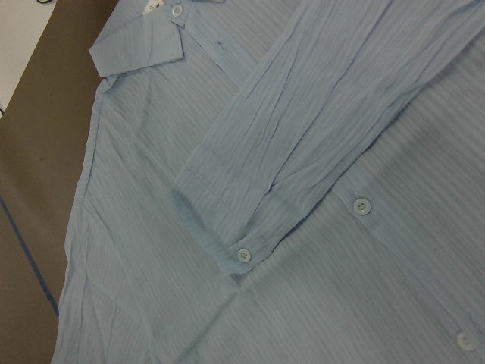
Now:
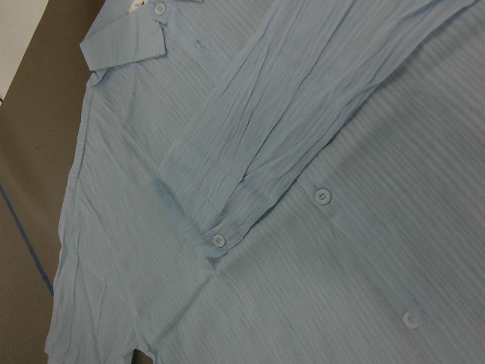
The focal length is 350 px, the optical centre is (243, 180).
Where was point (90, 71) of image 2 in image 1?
[100, 77]
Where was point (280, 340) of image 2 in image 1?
out of view
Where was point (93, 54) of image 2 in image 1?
[104, 59]
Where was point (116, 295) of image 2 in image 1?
[128, 315]
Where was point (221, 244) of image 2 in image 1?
[247, 259]
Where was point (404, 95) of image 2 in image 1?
[453, 96]
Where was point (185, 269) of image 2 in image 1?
[205, 287]
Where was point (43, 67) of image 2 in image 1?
[49, 74]
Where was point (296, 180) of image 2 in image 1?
[331, 189]
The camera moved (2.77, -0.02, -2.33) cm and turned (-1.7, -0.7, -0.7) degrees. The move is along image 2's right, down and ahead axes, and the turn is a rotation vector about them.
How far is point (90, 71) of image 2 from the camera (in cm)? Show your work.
In image 1: (100, 77)
Lens distortion: small
With the camera's turn undone = (100, 77) rotated by (1.7, 0.7, 0.7) degrees = (105, 64)
Shift in x = 105 - 90 = 15 px
Pixels from centre = 105 - 243 = -138 px
Depth = (focal length × move right - pixels from centre × move ahead) / shift = (350 × 2.77 - (-138) × (-2.33)) / 15 = (969.5 - 321.54) / 15 = 647.96 / 15 = 43.2 cm
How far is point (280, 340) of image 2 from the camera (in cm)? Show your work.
In image 1: out of view, so can't triangulate
Estimated depth ≈ 31.6 cm
